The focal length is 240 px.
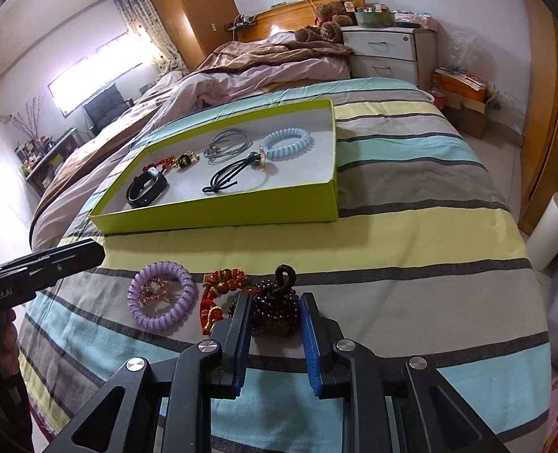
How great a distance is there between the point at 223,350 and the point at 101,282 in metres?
0.20

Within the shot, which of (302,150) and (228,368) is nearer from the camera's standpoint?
(228,368)

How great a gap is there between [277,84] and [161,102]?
73.3 centimetres

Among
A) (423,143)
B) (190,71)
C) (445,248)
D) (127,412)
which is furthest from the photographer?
(190,71)

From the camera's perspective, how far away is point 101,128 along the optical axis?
188.1 cm

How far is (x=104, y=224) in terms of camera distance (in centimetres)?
22.2

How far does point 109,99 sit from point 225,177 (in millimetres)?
2805

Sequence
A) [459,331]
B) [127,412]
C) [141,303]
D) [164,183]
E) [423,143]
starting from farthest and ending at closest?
[164,183]
[423,143]
[141,303]
[459,331]
[127,412]

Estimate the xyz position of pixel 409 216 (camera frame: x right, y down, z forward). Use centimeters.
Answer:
(8.7, -0.8, 14.4)

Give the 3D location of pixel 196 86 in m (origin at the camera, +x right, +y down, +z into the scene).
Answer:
(-0.291, -0.510, 0.724)

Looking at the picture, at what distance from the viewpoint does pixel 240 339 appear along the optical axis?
82 mm

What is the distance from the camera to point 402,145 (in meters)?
0.20

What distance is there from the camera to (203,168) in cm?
26.0

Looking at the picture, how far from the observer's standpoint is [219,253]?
6.70 inches

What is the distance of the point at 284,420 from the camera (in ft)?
0.28

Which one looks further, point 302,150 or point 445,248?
point 302,150

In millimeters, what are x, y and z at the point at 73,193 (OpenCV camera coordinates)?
(-669, -123, 565)

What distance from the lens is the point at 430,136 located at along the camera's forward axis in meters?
0.20

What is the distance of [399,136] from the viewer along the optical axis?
20.7 cm

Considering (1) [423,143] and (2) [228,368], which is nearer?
(2) [228,368]

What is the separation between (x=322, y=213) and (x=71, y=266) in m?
0.18

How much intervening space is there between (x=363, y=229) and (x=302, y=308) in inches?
2.81

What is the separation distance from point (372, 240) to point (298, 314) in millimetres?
65
